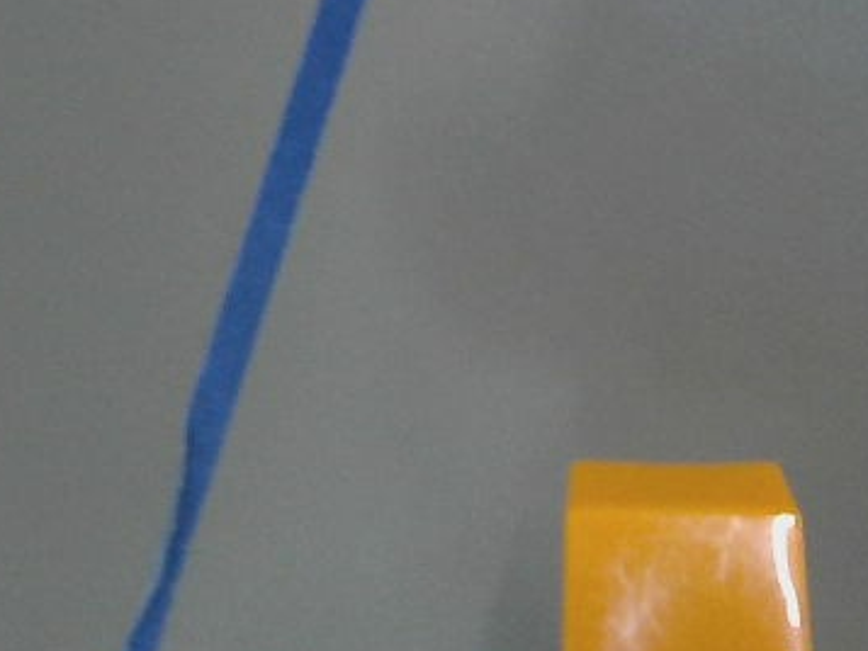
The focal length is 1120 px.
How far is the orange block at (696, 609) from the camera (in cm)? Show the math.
True size ≈ 3.1 cm
Endpoints: (565, 609), (808, 609)
Size in the image = 808 − 565 = 243 px
Depth = focal length × true size / size in the image = 1120 × 3.1 / 243 = 14.3 cm
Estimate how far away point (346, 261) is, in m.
0.24
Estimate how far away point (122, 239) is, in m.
0.25
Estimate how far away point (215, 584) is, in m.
0.25
